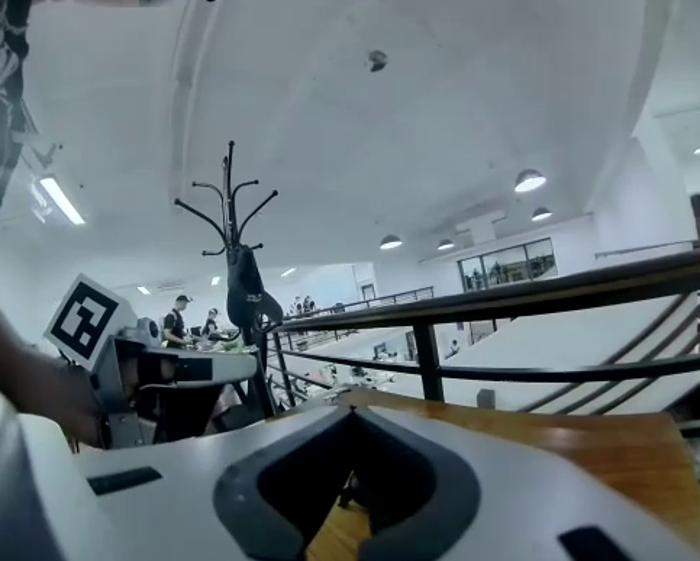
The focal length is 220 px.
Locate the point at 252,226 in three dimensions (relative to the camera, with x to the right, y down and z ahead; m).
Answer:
(-1.987, -1.123, 4.279)

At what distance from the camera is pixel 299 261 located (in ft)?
17.05

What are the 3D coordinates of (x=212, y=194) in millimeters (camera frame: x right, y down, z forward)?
(-2397, -1532, 3397)

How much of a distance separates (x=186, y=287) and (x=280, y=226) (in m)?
2.34

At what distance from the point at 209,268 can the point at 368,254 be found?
3.89 meters

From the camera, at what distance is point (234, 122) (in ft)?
7.56

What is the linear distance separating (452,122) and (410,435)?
407.1 centimetres

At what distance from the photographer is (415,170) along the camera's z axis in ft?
13.43

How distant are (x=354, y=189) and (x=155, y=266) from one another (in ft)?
13.85

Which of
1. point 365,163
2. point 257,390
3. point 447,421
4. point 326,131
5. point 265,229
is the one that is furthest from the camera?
point 265,229

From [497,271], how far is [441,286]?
5.144 feet

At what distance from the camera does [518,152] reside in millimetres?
3370

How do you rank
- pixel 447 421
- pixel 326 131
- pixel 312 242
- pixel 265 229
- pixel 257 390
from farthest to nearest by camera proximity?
pixel 312 242 > pixel 265 229 > pixel 326 131 > pixel 257 390 > pixel 447 421

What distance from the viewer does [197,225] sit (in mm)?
3590

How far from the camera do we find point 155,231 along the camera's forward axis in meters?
3.19

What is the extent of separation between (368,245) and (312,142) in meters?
3.23

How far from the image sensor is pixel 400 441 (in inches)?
2.74

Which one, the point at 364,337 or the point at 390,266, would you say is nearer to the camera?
the point at 364,337

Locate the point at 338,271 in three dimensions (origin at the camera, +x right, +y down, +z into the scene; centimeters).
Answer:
(-30.1, -23.0, 569.6)

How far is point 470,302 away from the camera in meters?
0.54

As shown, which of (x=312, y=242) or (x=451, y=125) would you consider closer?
(x=451, y=125)

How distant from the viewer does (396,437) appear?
0.237ft

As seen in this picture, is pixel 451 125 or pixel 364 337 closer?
pixel 451 125
